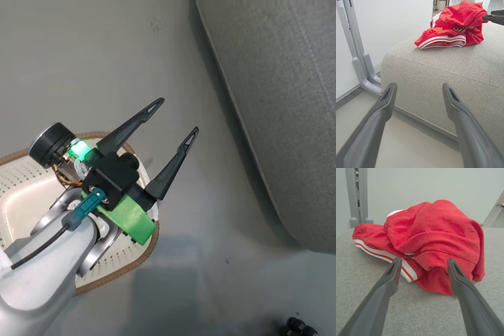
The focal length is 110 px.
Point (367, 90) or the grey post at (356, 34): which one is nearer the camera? the grey post at (356, 34)
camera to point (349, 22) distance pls 479 mm
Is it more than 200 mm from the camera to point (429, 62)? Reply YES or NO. YES
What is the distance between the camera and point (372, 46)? 628 mm
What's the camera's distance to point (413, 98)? 387 mm
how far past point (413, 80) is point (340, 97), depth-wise 198 mm
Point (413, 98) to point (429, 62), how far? 130 mm
